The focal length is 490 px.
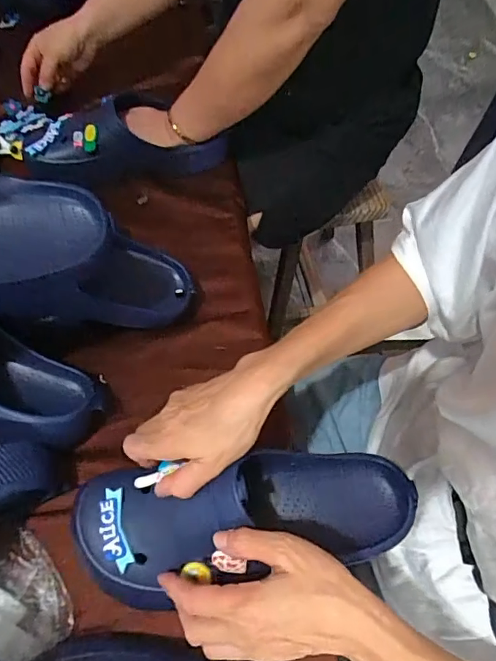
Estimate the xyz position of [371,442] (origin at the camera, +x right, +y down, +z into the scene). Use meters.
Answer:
(0.142, 0.129, 0.562)

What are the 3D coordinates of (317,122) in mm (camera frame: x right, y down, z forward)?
(98, -293, 687)

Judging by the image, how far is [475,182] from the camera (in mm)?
341

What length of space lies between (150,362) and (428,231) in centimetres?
32.0

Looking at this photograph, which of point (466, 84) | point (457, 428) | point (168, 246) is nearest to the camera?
point (457, 428)

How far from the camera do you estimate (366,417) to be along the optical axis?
585mm

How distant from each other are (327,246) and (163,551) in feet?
3.705

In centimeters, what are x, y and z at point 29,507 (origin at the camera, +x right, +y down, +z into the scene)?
(-21.1, 17.1, 47.2)

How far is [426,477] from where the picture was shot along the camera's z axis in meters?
0.454

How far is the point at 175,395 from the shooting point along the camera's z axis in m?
0.405

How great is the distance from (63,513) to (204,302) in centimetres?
27.1

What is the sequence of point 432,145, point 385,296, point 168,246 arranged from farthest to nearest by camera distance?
point 432,145 → point 168,246 → point 385,296

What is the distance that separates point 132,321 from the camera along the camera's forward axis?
54.8 cm

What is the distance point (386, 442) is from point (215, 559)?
0.253 metres

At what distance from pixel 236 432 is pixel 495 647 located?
28.3 centimetres

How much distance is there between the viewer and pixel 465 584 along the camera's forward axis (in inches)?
16.20

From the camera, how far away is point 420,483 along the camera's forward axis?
45.7 cm

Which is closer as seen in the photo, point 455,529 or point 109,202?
point 455,529

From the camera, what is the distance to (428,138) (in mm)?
1602

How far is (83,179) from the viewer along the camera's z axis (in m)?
0.664

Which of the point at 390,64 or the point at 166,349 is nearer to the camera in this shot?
the point at 166,349

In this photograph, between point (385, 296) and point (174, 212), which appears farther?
point (174, 212)

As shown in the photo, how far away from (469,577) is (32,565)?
383 millimetres
